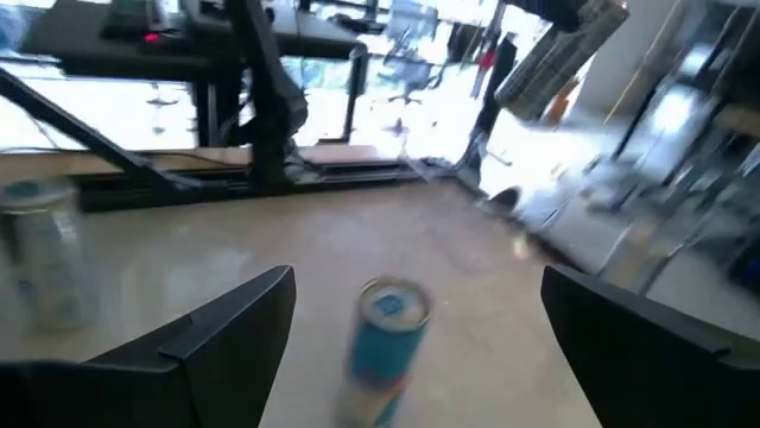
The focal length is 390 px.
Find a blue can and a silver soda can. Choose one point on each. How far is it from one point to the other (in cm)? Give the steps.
Blue can: pixel (394, 301), depth ≈ 26.7 cm
Silver soda can: pixel (38, 208), depth ≈ 28.3 cm
Difference across the image ≈ 27.3 cm
Depth difference = 28.3 - 26.7 = 1.6 cm
Straight-line distance = √(difference across the image² + depth difference²) = √(27.3² + 1.6²) = 27.3 cm
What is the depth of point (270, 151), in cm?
55.9
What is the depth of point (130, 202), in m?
0.51
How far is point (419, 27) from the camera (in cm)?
271.3
